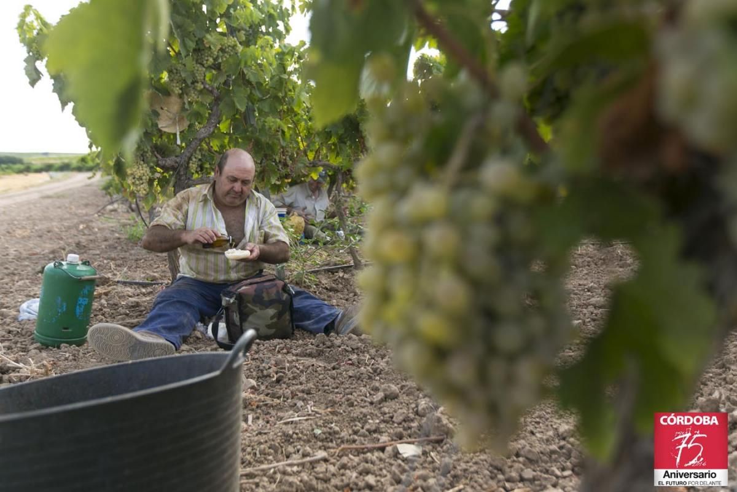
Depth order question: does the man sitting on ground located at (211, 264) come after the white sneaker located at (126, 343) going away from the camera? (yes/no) yes
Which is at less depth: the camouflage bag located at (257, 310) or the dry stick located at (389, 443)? dry stick
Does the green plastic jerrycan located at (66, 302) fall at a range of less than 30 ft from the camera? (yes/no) yes
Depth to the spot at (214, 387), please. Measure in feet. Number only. 6.6
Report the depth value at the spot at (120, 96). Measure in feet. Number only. 4.8
